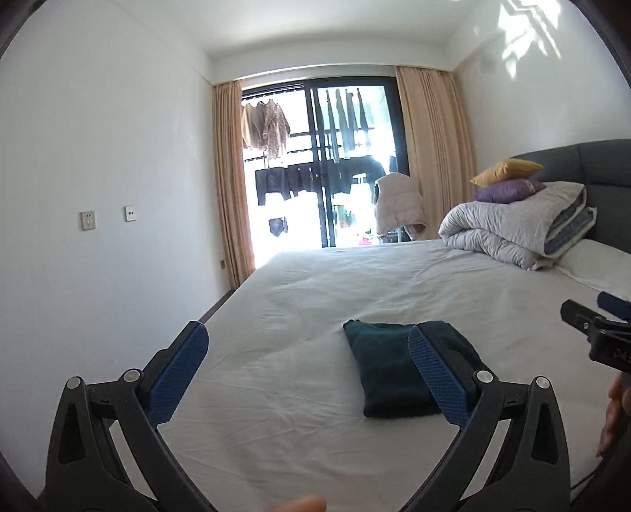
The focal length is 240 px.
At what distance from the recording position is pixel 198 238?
1956 millimetres

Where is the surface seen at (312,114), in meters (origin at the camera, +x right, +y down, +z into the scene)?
(0.057, -1.772, 2.710)

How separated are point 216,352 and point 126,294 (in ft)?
2.971

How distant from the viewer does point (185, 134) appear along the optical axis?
1.671m

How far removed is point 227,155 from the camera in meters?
2.321

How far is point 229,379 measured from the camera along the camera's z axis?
41.6cm

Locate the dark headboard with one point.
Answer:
(592, 166)

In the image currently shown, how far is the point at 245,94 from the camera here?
2.572m

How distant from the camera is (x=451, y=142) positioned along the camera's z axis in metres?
2.285

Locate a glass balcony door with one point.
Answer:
(325,169)

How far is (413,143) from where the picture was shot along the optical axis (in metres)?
2.335

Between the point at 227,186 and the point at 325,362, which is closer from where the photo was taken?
the point at 325,362

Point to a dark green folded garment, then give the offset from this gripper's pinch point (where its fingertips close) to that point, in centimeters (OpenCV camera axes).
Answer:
(389,366), offset (14.9, 17.3, 26.1)

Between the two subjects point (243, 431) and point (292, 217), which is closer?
point (243, 431)

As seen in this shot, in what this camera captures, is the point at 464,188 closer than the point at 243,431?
No

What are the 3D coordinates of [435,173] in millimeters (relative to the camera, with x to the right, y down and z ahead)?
(1446, -907, 2363)

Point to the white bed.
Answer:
[316, 299]

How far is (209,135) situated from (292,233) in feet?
5.986

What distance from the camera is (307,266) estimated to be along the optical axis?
1.305 meters

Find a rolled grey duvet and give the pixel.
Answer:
[521,229]

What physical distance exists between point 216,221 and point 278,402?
2296 mm

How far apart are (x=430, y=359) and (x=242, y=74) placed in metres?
2.923

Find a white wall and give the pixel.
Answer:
[99,197]
